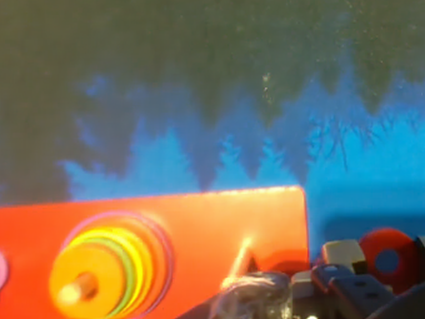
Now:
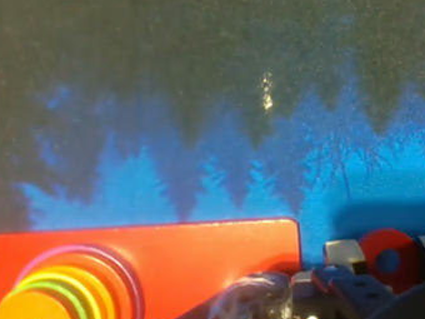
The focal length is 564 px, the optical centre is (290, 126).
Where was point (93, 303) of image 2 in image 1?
[136, 258]
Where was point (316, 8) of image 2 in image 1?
[318, 6]
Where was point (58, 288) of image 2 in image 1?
[108, 243]
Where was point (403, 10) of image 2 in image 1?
[391, 8]
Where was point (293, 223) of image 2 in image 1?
[300, 191]
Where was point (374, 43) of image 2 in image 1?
[367, 36]
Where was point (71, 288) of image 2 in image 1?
[119, 244]
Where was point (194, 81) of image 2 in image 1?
[213, 71]
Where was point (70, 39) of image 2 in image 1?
[104, 35]
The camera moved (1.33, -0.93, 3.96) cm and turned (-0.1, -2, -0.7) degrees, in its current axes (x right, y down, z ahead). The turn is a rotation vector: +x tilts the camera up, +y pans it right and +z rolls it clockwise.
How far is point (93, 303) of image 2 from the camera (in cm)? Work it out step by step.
Match in image 1: (136, 258)
Lens distortion: small
With the camera's turn undone = (136, 258) rotated by (0.1, 2, 0.7) degrees = (155, 254)
Shift in x = 155 − 93 = 62 px
Pixels from centre = 155 − 290 = -135 px
Depth = (focal length × move right − pixels from centre × move ahead) ÷ shift = (564 × 1.33 − (-135) × 3.96) ÷ 62 = (750.12 − (-534.6)) ÷ 62 = 1284.72 ÷ 62 = 20.7 cm
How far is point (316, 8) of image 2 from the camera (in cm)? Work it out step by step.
Match in image 1: (318, 6)
Lens distortion: small
With the camera's turn undone = (318, 6) rotated by (0.1, 2, 0.7) degrees = (339, 5)
Shift in x = 339 − 316 = 23 px
Pixels from centre = 339 − 290 = 49 px
Depth = (focal length × move right − pixels from centre × move ahead) ÷ shift = (564 × 1.33 − 49 × 3.96) ÷ 23 = (750.12 − 194.04) ÷ 23 = 556.08 ÷ 23 = 24.2 cm
